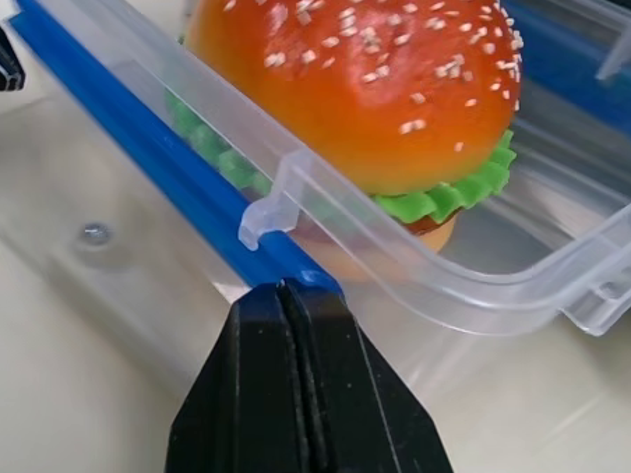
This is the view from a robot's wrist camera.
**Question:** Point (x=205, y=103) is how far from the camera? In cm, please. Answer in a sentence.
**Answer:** From the viewpoint of this photo, point (x=205, y=103) is 11.0 cm away.

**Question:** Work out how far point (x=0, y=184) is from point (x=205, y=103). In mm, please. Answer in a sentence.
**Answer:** The 3D distance between point (x=0, y=184) and point (x=205, y=103) comes to 149 mm.

